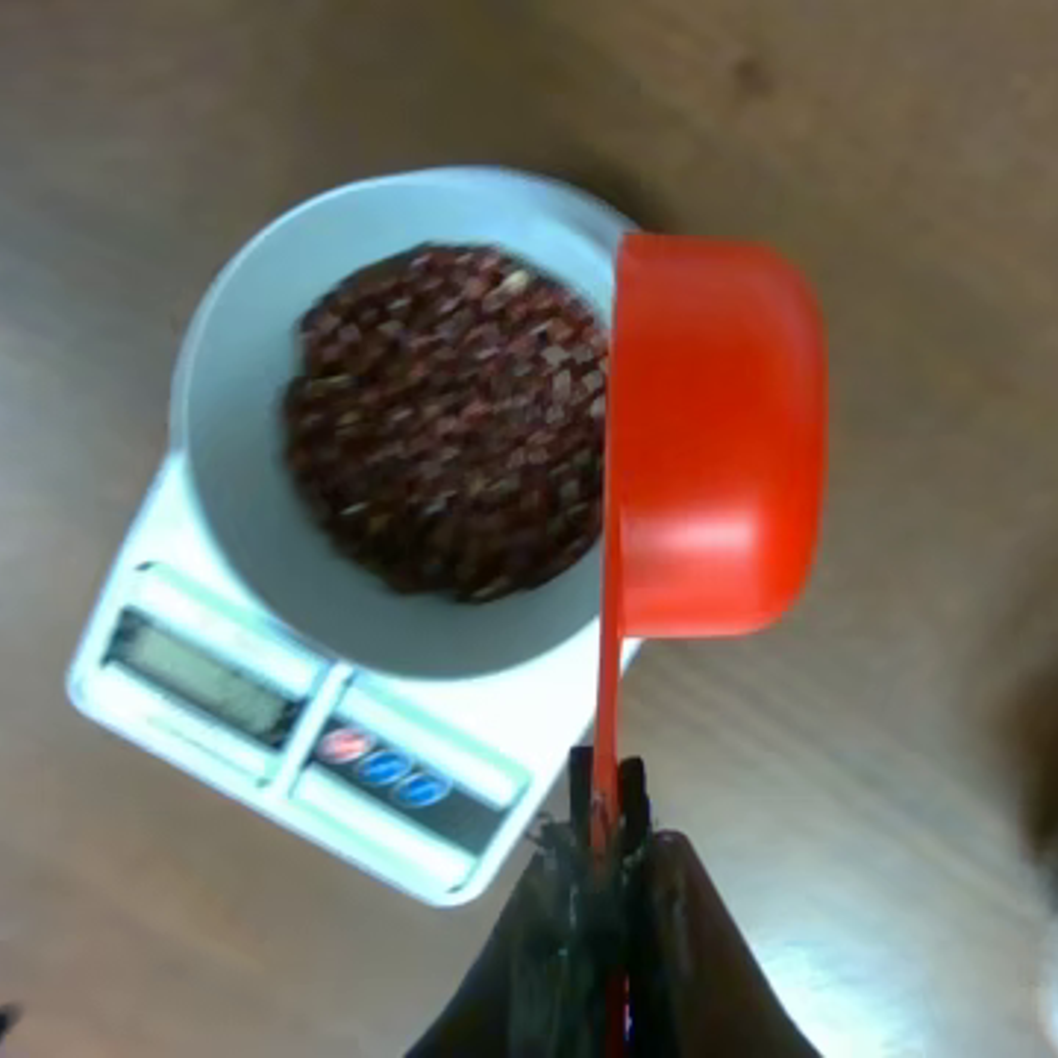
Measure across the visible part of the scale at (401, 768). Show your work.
True size ~ 15.4 cm
Opposite edges: (110, 578), (550, 781)
Size in pixels = sqrt((550 - 110)**2 + (781 - 578)**2) = 485 px
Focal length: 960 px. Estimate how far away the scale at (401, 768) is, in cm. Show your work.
Depth = focal length * true size / size in pixels = 960 * 15.4 / 485 = 30.5 cm
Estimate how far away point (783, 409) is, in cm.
11.4
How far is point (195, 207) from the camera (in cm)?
30.1
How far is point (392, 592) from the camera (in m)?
0.27
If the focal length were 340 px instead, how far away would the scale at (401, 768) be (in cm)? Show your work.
Depth = focal length * true size / size in pixels = 340 * 15.4 / 485 = 10.8 cm
